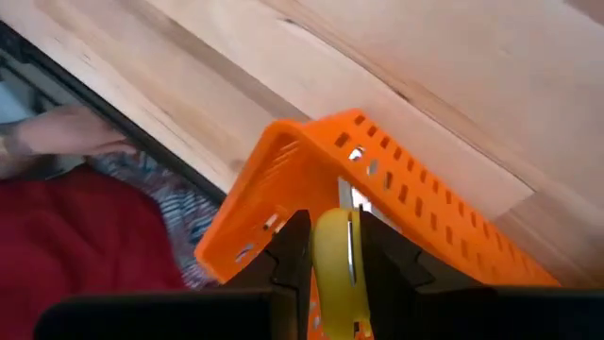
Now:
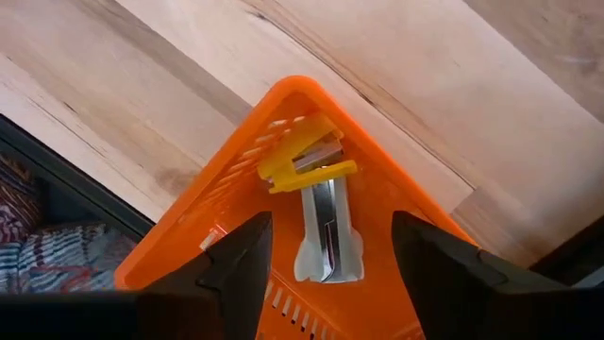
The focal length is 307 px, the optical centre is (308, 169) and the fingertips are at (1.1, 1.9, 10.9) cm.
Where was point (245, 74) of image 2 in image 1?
[284, 78]
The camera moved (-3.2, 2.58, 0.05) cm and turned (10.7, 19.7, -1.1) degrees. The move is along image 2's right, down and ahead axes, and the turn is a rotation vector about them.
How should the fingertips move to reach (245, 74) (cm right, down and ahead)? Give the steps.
Same point in image 1: (284, 78)
Lens distortion: small
Corrected for the turn = (284, 78) rotated by (-10.7, -19.7, 1.1) degrees = (175, 131)
Disparity in x = 175 - 245 = -70 px
Pixels from centre = 175 - 308 = -133 px
Depth = (focal length · move right - pixels from centre · move ahead) / disparity = (307 · (-3.2) - (-133) · 0.05) / (-70) = (-982.4 - (-6.65)) / (-70) = -975.75 / (-70) = 13.9 cm
Right of the camera = (x - centre x) · depth / focal length = (245 - 308) · 13.9 / 307 = -2.9 cm
Down from the camera = (y - centre y) · depth / focal length = (74 - 169) · 13.9 / 307 = -4.3 cm
Offset = (right, down, depth) - fingertips = (-2.9, -4.3, 13.9) - (1.1, 1.9, 10.9) = (-4.0, -6.2, 3.0) cm
Between the fingers? no
